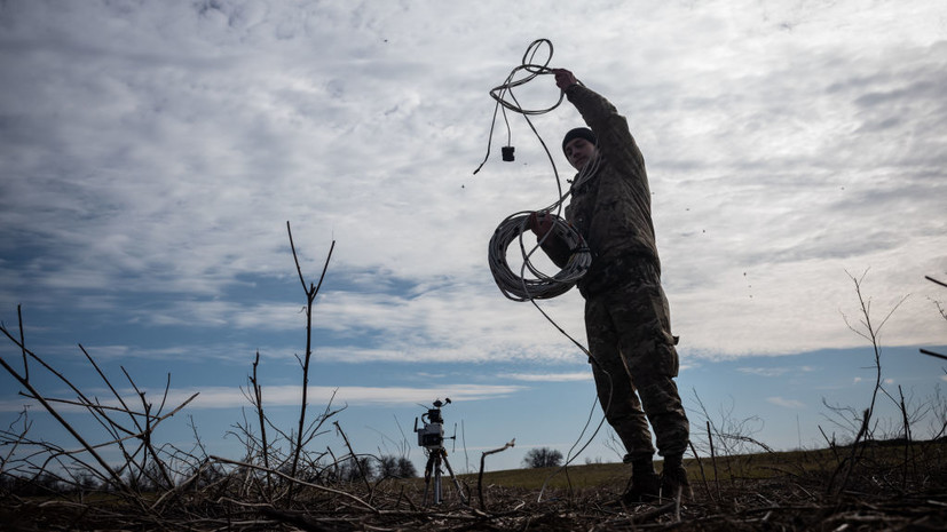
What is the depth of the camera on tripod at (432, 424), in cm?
466.4
